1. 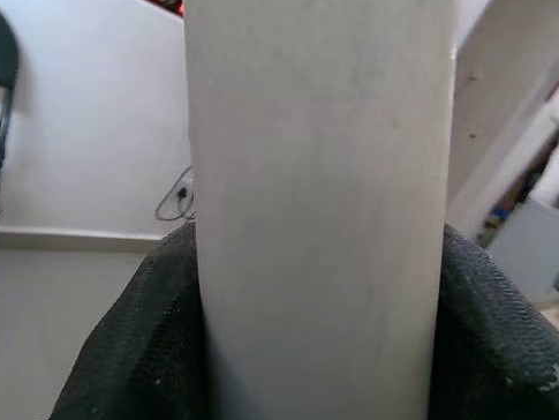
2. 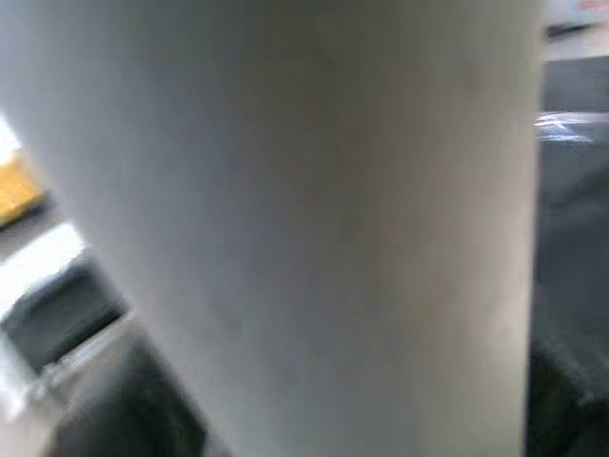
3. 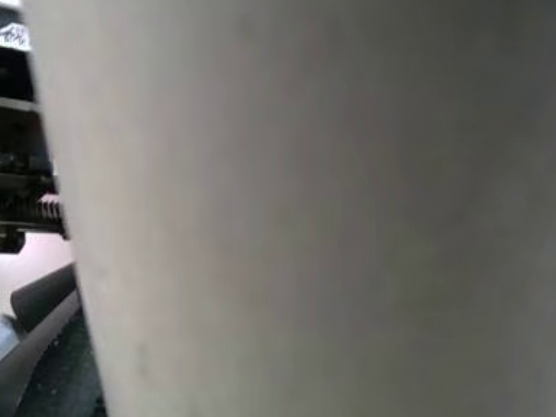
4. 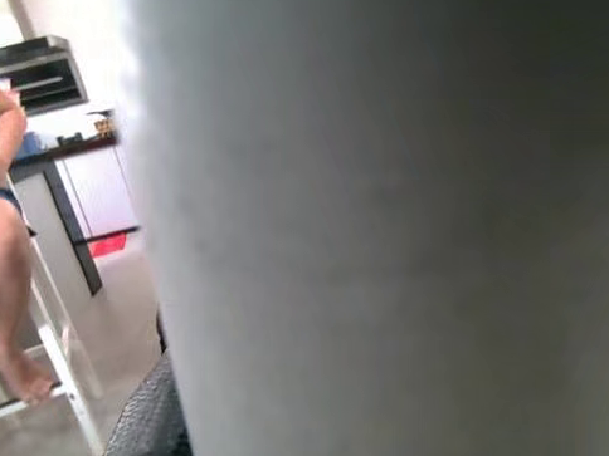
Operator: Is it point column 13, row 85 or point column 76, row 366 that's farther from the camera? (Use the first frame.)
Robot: Between point column 13, row 85 and point column 76, row 366, the greater distance from the camera belongs to point column 13, row 85.
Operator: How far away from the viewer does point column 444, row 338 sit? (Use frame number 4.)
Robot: Point column 444, row 338 is at a depth of 2.0 in.
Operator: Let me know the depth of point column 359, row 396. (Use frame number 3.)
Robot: Point column 359, row 396 sits 2.2 in from the camera.
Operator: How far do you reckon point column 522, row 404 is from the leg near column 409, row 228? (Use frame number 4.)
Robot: The vector from point column 522, row 404 to the leg near column 409, row 228 has a length of 0.9 in.
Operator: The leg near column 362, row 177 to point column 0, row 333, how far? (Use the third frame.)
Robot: The distance of the leg near column 362, row 177 from point column 0, row 333 is about 14.4 in.
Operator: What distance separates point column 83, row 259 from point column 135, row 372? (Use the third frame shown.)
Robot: The distance from point column 83, row 259 to point column 135, row 372 is 0.5 in.
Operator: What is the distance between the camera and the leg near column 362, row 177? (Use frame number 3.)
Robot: Looking through the camera, the leg near column 362, row 177 is about 1.9 in away.
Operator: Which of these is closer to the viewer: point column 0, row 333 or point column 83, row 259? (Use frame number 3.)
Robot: In the comparison between point column 0, row 333 and point column 83, row 259, the closer to the camera is point column 83, row 259.
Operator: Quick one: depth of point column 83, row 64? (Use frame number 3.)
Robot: Point column 83, row 64 appears at a camera distance of 2.0 in.
